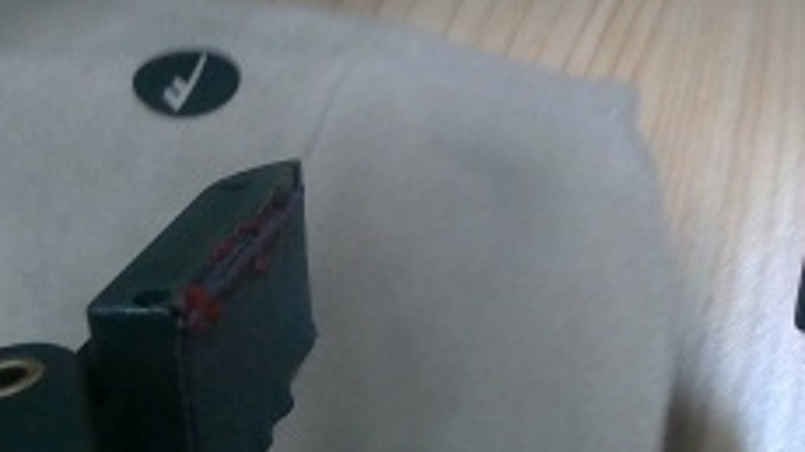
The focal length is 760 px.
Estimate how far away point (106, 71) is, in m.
0.131
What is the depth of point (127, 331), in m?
0.061
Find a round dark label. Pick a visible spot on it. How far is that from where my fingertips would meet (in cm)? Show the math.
Where the fingertips would meet: pixel (555, 233), depth ~ 11.2 cm
Round dark label: pixel (183, 82), depth ~ 13.2 cm
Ahead = object depth - fingertip depth = 13.2 - 11.2 = 2.0 cm
Right of the fingertips ~ -6.3 cm
Down from the fingertips ~ -2.5 cm
Total distance = sqrt(ahead**2 + right**2 + down**2) = sqrt(2.0**2 + (-6.3)**2 + (-2.5)**2) = 7.1 cm
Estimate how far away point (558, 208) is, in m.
0.125
